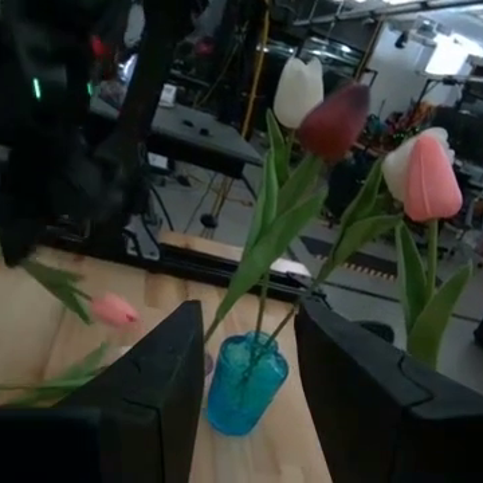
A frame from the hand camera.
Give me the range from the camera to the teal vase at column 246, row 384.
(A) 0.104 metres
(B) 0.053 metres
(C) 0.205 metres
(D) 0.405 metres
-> D
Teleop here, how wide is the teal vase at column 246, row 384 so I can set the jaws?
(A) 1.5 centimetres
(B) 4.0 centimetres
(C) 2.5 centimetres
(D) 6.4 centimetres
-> D
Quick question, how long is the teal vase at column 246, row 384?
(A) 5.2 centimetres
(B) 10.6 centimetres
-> B
